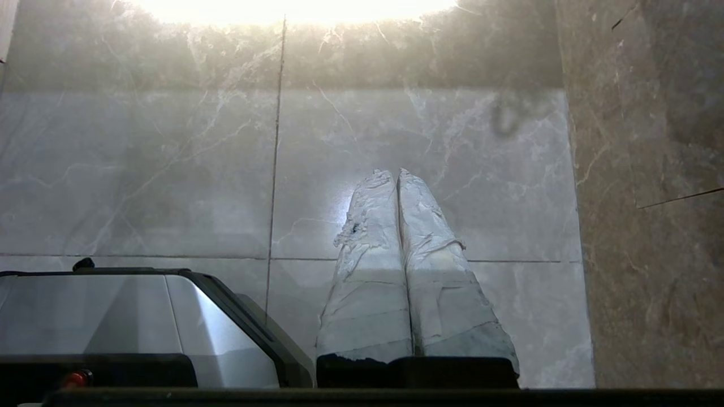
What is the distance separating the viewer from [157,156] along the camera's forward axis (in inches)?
26.99

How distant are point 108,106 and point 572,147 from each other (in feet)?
2.91

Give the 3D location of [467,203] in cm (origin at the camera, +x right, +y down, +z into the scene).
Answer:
(18.9, -0.3, 65.8)

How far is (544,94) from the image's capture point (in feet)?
2.29

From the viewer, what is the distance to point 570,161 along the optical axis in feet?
2.19

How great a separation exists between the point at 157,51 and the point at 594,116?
0.83 metres

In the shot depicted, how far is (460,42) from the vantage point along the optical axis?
0.72 m

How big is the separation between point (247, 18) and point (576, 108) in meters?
0.66

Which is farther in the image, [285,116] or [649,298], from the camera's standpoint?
[285,116]

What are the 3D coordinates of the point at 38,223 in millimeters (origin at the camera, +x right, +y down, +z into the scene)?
(-596, 33, 667)

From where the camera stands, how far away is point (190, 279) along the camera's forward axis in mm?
413

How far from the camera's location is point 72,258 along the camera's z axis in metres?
0.65

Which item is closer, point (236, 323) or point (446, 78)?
point (236, 323)

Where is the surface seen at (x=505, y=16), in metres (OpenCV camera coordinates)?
(0.291, -0.384, 0.737)

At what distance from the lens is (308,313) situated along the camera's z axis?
631 millimetres

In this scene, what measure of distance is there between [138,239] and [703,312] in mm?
836

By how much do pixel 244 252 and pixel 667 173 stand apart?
64.3cm

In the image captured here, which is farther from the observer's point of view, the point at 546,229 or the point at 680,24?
the point at 546,229

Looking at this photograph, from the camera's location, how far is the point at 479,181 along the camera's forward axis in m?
0.67

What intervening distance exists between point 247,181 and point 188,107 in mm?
194

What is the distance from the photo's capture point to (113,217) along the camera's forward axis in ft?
2.18
